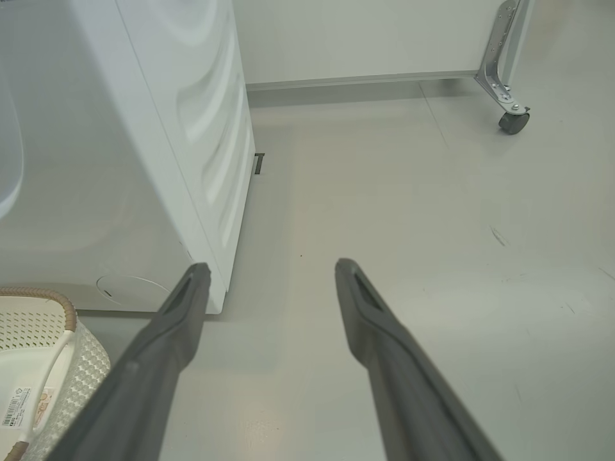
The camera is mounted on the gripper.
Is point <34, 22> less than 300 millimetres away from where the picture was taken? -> yep
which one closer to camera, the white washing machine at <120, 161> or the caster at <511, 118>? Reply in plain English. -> Of the white washing machine at <120, 161> and the caster at <511, 118>, the shallower in depth is the white washing machine.
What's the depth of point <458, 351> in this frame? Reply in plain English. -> The picture puts point <458, 351> at a depth of 445 millimetres.
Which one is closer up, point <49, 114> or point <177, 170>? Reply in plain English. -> From the camera's viewpoint, the closer of point <49, 114> and point <177, 170> is point <49, 114>.
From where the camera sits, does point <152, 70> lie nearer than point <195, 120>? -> yep
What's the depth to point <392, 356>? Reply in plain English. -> The depth of point <392, 356> is 71 millimetres.
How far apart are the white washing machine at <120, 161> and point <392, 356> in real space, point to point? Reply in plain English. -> The distance from the white washing machine at <120, 161> to point <392, 356> is 255 millimetres.
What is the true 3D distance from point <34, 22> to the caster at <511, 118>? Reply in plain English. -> distance from point <34, 22> to the caster at <511, 118> is roughly 873 millimetres
